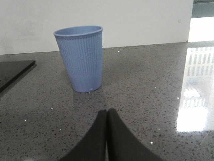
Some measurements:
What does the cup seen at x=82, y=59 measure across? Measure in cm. 6.7 centimeters
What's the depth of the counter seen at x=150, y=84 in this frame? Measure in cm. 31.4 centimeters
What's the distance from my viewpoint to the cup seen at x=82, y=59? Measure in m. 0.262 meters
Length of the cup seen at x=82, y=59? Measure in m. 0.122 meters
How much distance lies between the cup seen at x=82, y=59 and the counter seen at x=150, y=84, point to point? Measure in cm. 14.0 centimeters
